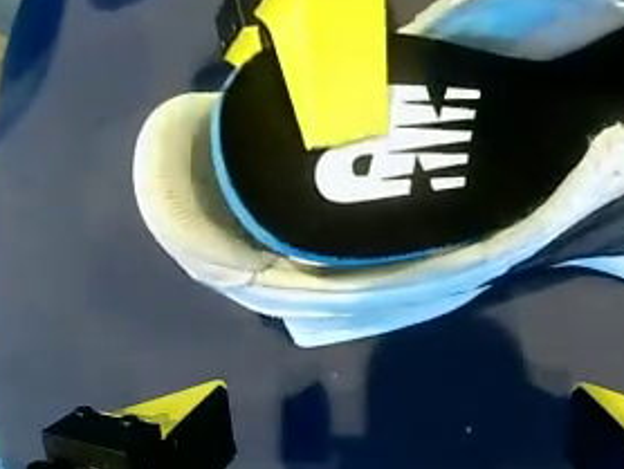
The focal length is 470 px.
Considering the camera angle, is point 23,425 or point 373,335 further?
point 23,425

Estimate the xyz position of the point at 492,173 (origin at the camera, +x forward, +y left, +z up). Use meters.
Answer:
(0.104, -0.042, 0.014)

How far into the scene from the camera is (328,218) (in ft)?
0.332

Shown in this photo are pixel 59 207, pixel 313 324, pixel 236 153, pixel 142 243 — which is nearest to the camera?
pixel 236 153

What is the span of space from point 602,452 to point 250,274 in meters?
0.092

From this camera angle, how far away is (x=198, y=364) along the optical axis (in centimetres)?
22.3

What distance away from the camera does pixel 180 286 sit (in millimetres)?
232

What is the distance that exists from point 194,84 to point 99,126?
0.070m

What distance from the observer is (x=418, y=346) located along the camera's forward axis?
0.643 ft

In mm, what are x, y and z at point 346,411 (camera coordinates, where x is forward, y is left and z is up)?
(199, -13, -79)

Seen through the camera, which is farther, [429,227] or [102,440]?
[429,227]

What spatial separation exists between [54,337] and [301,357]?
0.518 feet

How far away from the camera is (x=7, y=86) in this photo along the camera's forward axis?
1.022 feet

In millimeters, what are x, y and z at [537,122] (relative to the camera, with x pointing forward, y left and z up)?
(106, -56, 28)

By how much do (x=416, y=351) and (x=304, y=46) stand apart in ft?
0.478

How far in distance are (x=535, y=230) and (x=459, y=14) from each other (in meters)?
0.059

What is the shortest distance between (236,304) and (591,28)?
186 millimetres

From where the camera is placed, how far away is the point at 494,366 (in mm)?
185

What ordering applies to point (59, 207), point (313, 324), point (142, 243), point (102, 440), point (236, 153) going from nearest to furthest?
point (102, 440) < point (236, 153) < point (313, 324) < point (142, 243) < point (59, 207)

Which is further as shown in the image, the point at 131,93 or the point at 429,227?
the point at 131,93

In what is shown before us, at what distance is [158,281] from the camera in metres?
0.237

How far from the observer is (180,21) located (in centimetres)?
26.8

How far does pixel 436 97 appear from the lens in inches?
4.12
